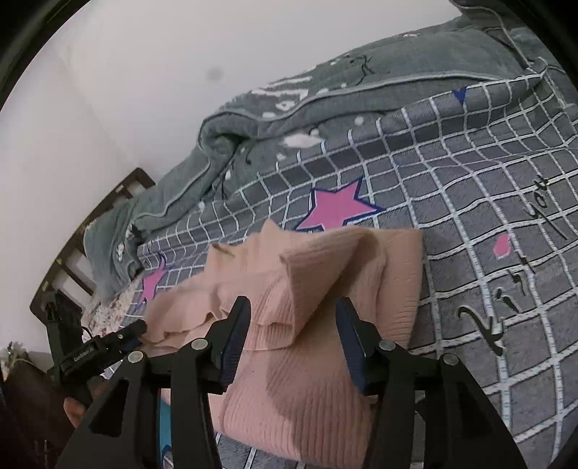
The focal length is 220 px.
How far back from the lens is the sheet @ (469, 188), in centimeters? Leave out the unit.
16.8

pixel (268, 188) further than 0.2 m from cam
Yes

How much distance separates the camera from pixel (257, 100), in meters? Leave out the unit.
0.417

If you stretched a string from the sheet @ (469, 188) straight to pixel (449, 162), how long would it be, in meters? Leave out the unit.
0.063

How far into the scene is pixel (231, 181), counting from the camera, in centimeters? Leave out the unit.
40.6

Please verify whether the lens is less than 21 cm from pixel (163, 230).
No

